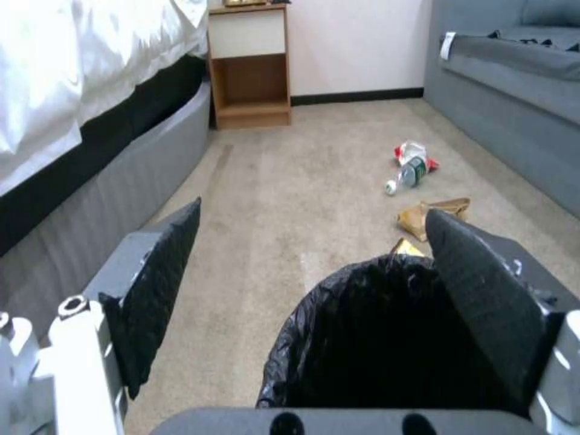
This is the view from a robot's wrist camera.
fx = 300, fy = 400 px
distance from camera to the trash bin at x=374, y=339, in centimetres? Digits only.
27
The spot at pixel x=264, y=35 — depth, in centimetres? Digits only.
141
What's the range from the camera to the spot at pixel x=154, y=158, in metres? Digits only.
0.93
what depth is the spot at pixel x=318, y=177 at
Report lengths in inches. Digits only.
43
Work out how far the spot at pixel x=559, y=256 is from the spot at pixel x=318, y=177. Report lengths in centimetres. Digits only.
69
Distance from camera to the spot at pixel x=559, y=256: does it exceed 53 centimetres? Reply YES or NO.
YES
